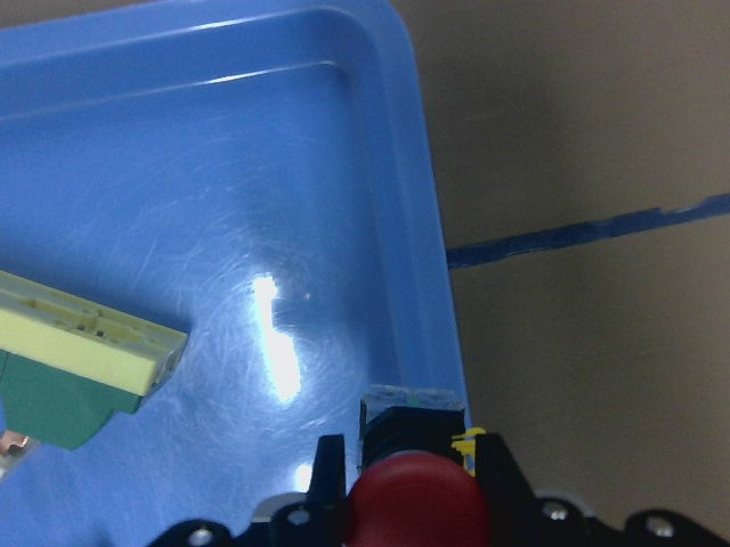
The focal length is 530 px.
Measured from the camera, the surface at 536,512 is 11.3 cm away.
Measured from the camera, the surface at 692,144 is 25.5 cm away.
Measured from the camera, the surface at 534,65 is 24.6 cm away.
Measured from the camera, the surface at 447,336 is 22.5 cm away.
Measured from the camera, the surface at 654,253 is 26.0 cm away.
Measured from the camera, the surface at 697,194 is 25.8 cm away.
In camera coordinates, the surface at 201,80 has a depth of 23.4 cm.
